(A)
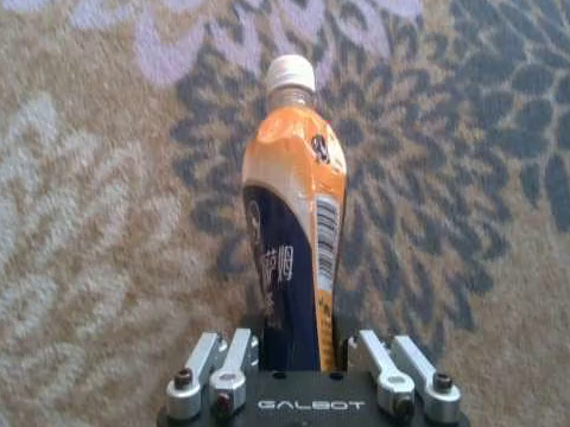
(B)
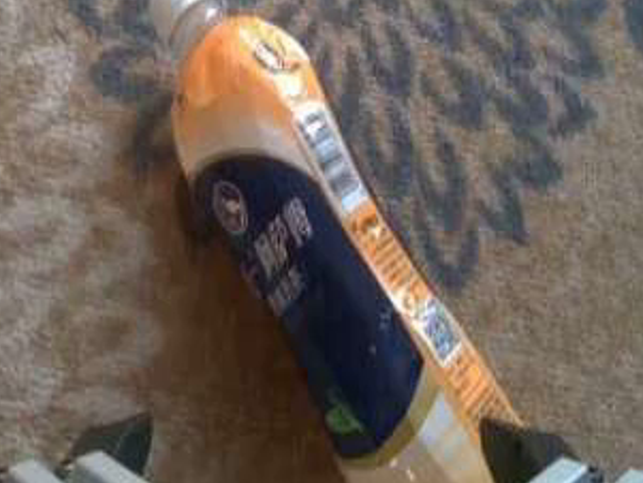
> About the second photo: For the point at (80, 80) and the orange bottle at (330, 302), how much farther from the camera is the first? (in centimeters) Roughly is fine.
5 cm
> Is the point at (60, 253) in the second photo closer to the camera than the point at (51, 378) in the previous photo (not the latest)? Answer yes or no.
no
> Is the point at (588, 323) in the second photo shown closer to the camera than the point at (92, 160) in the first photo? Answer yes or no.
no
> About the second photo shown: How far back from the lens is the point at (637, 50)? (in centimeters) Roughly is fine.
37 cm
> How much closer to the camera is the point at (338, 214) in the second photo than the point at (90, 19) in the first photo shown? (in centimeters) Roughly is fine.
4 cm
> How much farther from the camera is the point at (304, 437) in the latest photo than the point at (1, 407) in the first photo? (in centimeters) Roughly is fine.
8 cm
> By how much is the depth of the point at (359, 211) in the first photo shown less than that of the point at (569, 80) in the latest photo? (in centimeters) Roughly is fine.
7 cm
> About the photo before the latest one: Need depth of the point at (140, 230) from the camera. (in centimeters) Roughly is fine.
26 cm
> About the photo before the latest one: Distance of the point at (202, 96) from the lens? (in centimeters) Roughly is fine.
30 cm
